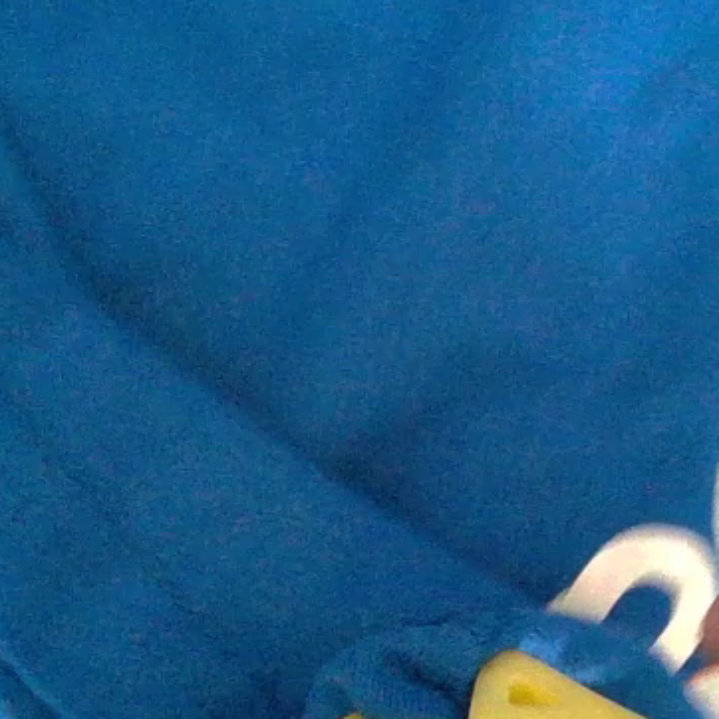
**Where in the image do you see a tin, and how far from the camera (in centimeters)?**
I'd need a view that shows the tin, and this one doesn't.

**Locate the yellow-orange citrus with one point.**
I don't see the yellow-orange citrus anywhere in the frame.

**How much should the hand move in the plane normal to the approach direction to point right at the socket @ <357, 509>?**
This image doesn't seem to have a socket in it.

